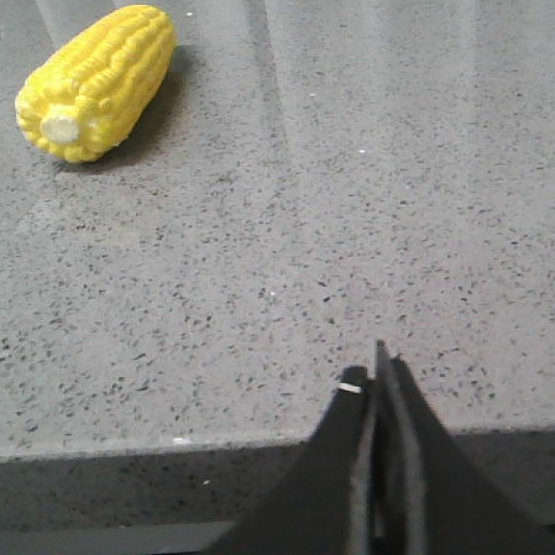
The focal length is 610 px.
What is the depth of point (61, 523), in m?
0.178
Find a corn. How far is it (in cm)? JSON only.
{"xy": [80, 103], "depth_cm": 27.7}
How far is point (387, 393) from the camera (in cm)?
9.9
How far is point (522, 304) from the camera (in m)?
0.203
